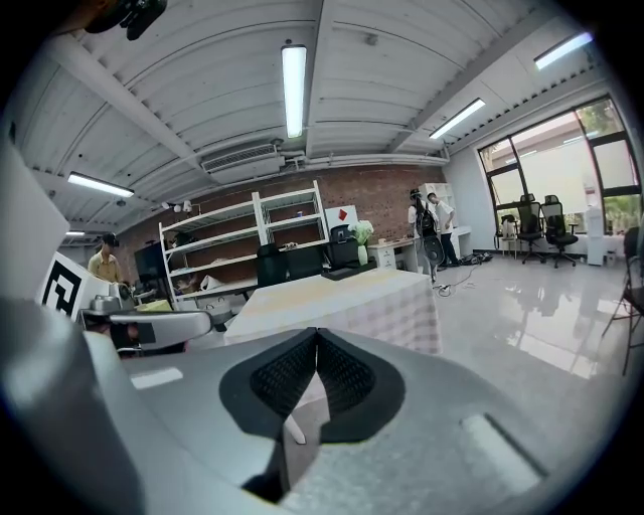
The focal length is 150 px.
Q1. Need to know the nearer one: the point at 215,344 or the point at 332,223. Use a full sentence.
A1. Of the point at 215,344 and the point at 332,223, the camera is closer to the point at 215,344.

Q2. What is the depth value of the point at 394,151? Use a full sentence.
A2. From the lens, the point at 394,151 is about 2.74 m away.

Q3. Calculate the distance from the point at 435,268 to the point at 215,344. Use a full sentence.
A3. The distance separating the point at 435,268 and the point at 215,344 is roughly 3.53 m.

